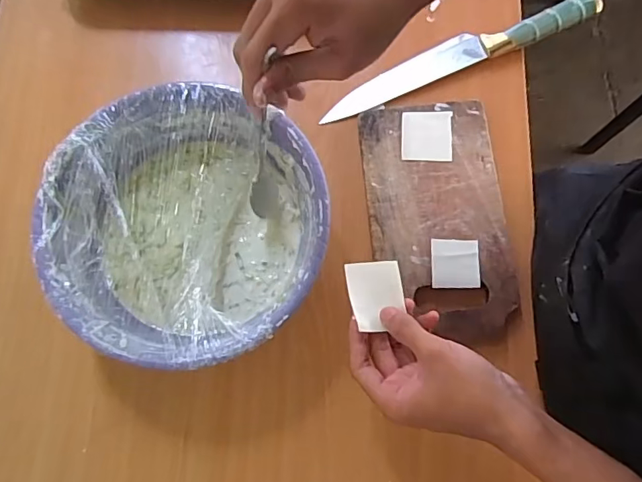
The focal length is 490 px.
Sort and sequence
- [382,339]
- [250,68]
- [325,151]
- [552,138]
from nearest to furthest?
[250,68]
[382,339]
[325,151]
[552,138]

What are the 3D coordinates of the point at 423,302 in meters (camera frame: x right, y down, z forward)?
(0.098, 0.058, 0.464)

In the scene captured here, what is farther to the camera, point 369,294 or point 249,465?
point 249,465

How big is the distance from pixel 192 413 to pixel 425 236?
0.28 m

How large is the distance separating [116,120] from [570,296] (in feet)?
1.32

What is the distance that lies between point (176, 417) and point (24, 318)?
7.35 inches

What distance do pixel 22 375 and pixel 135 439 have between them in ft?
0.44

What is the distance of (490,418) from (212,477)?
26.4 cm

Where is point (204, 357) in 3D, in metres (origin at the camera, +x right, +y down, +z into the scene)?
(-0.091, 0.091, 0.380)

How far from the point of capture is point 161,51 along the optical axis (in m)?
0.56

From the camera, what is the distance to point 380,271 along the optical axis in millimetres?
403

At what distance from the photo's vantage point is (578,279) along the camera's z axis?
36.3 centimetres

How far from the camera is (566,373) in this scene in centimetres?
38.1

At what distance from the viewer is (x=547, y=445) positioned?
1.001 ft

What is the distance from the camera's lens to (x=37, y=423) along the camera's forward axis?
0.47 meters

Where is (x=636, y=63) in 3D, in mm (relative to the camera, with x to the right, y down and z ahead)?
(970, -546, 1494)

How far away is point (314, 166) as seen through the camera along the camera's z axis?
41.4 cm

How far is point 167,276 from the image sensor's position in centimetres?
45.8

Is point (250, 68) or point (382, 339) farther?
point (382, 339)

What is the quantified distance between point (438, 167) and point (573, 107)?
127.0 cm

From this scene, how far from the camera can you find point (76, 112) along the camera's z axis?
547 millimetres

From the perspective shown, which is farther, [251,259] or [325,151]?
[325,151]

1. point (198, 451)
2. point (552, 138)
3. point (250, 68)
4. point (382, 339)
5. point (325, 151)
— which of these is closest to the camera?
point (250, 68)
